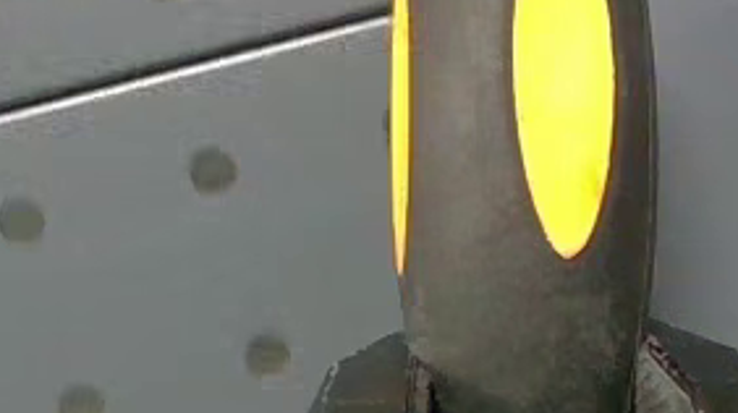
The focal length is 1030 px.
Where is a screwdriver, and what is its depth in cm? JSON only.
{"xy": [519, 66], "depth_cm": 8.4}
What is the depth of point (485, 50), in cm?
8.4
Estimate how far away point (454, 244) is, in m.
0.09
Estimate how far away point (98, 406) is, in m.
0.14
